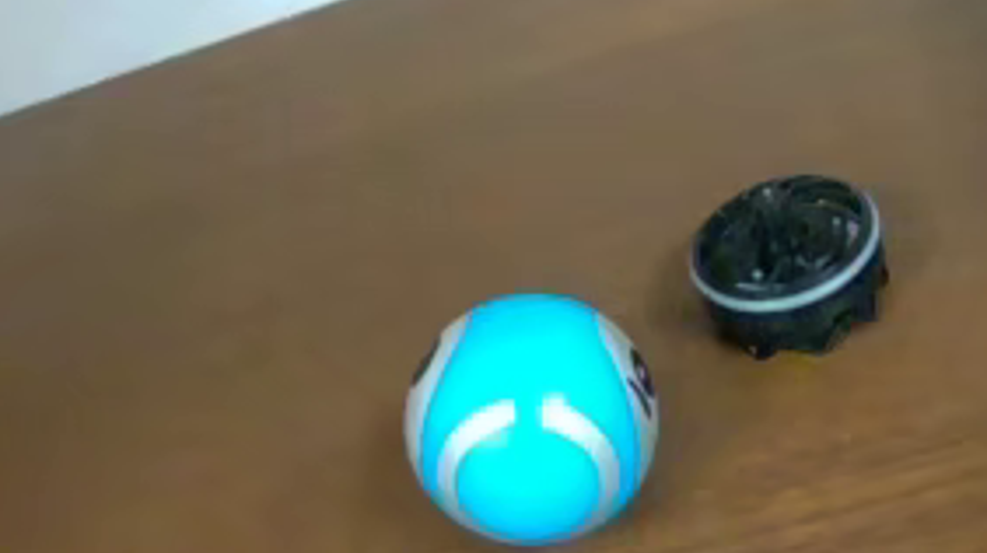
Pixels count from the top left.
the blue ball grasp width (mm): 57
